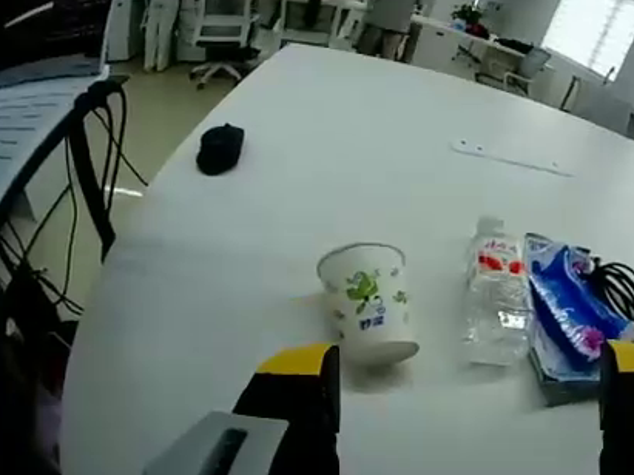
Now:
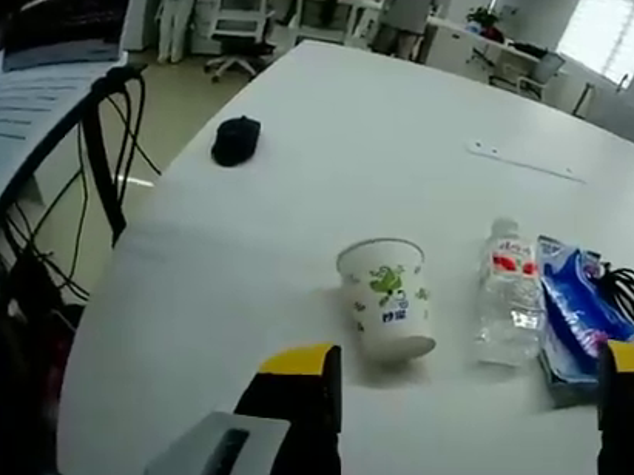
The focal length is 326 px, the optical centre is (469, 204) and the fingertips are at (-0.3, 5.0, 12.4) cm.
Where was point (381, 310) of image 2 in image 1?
[358, 317]
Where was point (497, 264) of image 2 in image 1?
[483, 263]
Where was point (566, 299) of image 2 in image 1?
[555, 297]
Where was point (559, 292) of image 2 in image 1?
[547, 289]
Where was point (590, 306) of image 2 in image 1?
[579, 302]
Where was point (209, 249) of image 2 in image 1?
[195, 258]
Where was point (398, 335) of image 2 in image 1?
[378, 341]
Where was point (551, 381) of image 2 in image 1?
[542, 380]
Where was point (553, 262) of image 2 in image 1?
[540, 259]
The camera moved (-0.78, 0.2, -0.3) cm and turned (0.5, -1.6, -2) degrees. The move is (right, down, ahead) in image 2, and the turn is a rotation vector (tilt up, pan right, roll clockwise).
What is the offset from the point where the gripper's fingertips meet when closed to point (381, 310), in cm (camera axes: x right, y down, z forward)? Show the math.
In image 1: (358, 317)
Lens distortion: too large to triangulate
Depth by eye ≈ 20.7 cm
Right of the camera ≈ -6.0 cm
Down from the camera ≈ 7.2 cm
Offset = (right, down, depth) - fingertips = (-6.0, 7.2, 20.7) - (-0.3, 5.0, 12.4) = (-5.7, 2.2, 8.3) cm
Would the fingertips close on that exact spot? no
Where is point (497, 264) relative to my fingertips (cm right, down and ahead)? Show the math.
In image 1: (483, 263)
Lens distortion: small
With the camera's turn undone = (483, 263) rotated by (-0.5, 1.6, 2) degrees = (490, 267)
Disparity in x = 490 - 497 = -7 px, too small to triangulate
Depth by eye ≈ 30.3 cm
Right of the camera ≈ 2.7 cm
Down from the camera ≈ 5.7 cm
Offset = (right, down, depth) - fingertips = (2.7, 5.7, 30.3) - (-0.3, 5.0, 12.4) = (3.0, 0.7, 17.9) cm
Would the fingertips close on that exact spot? no
